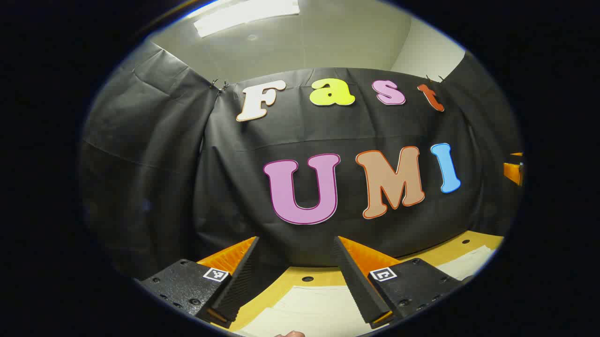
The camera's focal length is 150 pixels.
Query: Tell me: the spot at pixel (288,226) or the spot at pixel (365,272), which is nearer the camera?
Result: spot at pixel (365,272)
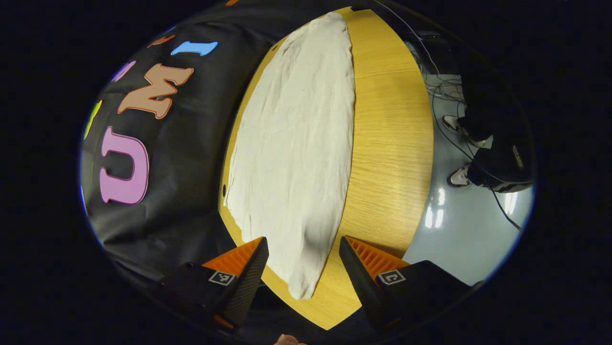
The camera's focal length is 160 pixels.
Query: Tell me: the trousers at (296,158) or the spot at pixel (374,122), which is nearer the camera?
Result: spot at pixel (374,122)
